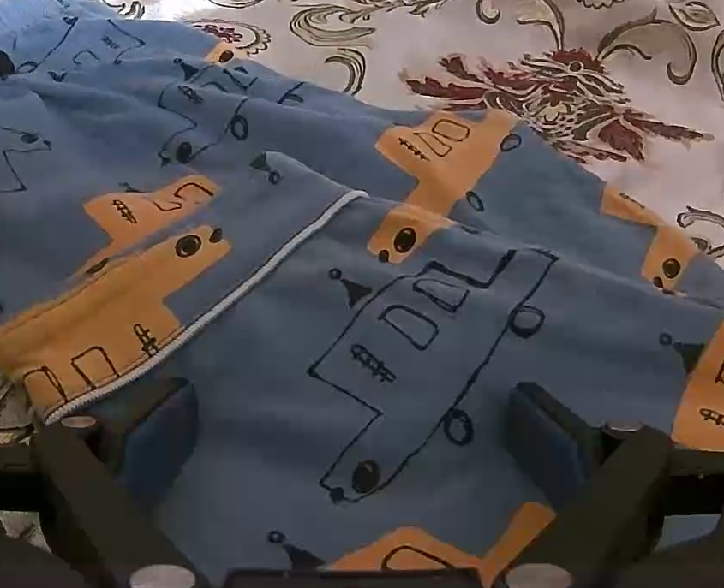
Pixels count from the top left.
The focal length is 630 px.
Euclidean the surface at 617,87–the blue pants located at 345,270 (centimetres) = 28.6
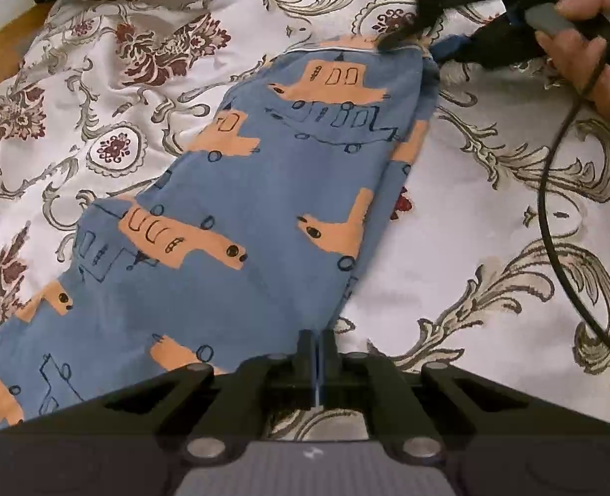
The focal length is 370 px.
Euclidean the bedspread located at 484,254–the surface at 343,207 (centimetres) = 8.2
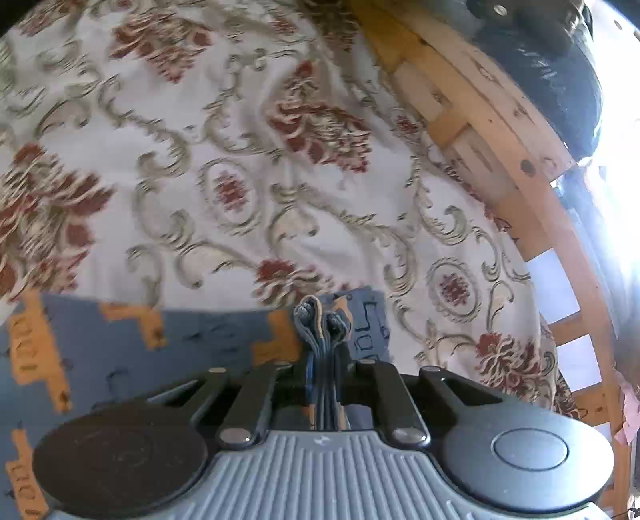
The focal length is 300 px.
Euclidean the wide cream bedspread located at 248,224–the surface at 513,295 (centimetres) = 35.8
